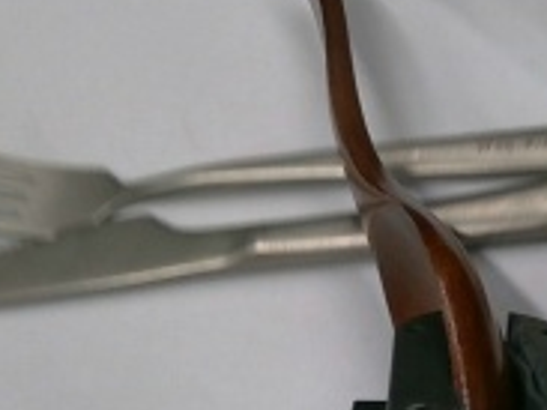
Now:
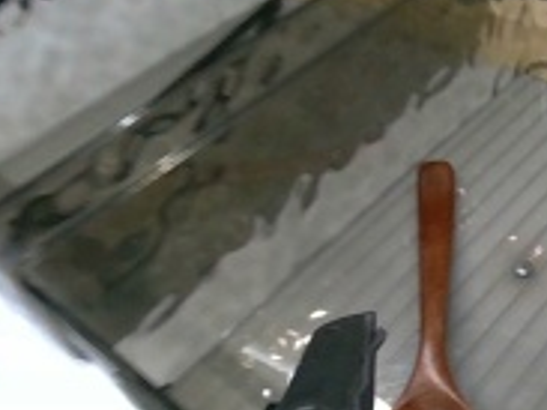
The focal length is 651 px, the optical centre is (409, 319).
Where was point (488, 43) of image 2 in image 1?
out of view
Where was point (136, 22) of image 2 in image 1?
out of view
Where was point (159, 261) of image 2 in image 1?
out of view
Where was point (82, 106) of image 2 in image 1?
out of view
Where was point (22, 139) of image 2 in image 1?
out of view
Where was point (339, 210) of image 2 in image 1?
out of view
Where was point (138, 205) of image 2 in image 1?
out of view
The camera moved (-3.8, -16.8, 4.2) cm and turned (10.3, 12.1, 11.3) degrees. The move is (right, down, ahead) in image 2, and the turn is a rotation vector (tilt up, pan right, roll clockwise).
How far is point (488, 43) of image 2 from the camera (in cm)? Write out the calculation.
Match in image 1: out of view, so can't triangulate
Depth: about 29.4 cm
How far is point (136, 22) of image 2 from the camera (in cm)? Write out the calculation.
Match in image 1: out of view, so can't triangulate
Depth: about 34.5 cm
